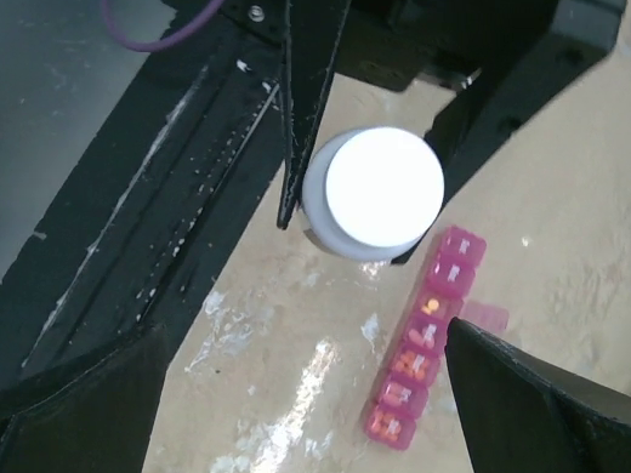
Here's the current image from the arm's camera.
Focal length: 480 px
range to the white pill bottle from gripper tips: 4.7 centimeters
